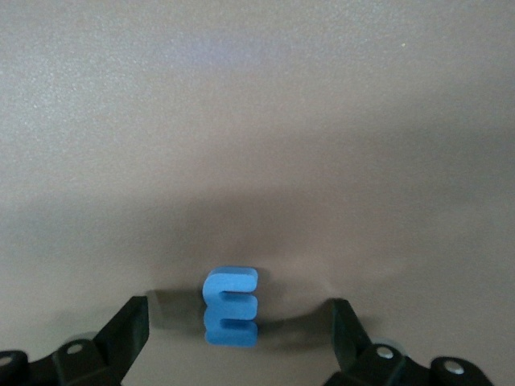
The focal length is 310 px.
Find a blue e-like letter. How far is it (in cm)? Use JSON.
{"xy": [231, 311], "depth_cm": 13.8}
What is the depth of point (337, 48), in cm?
11.7
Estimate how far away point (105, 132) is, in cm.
12.9
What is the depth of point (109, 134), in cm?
12.9
